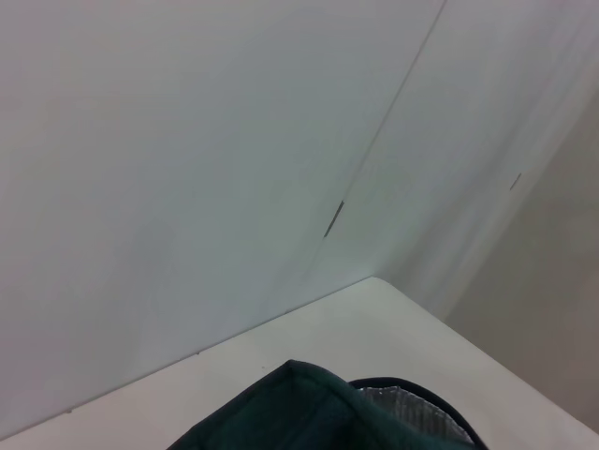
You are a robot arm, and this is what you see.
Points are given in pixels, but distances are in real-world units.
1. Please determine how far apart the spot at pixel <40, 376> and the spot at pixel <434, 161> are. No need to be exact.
Roughly 53 centimeters
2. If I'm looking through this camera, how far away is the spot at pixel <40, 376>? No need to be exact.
Roughly 37 centimeters
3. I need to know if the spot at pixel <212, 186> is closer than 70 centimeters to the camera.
Yes
